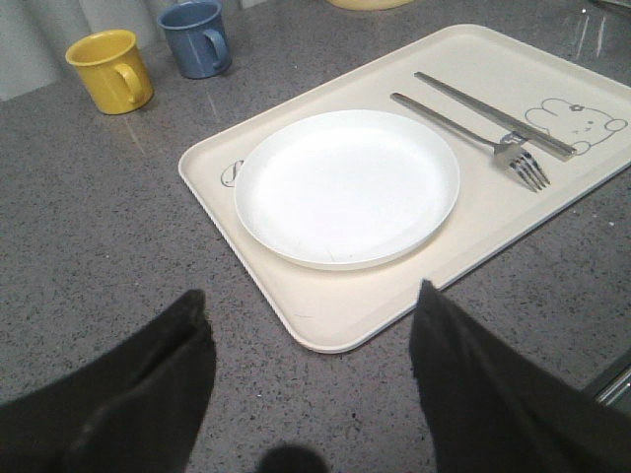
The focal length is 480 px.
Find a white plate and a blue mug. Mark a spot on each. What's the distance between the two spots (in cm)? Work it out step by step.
White plate: pixel (345, 189), depth ≈ 40.8 cm
Blue mug: pixel (191, 25), depth ≈ 53.2 cm
Offset in the image plane ≈ 24.6 cm
Depth offset = 53.2 - 40.8 = 12.4 cm
Straight-line distance = √(offset in the image plane² + depth offset²) = √(24.6² + 12.4²) = 27.5 cm
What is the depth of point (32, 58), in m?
0.609
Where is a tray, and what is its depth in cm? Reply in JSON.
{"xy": [331, 310], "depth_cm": 33.1}
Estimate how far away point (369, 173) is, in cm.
41.8
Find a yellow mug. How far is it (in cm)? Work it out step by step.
Position in the image: (105, 59)
Opposite edges: (96, 34), (122, 112)
Size in the image = √((122 - 96)² + (112 - 34)²) = 82 px
True size ≈ 9.1 cm
Depth = focal length × true size / size in the image = 480 × 9.1 / 82 = 53.3 cm
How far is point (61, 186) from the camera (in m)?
0.473
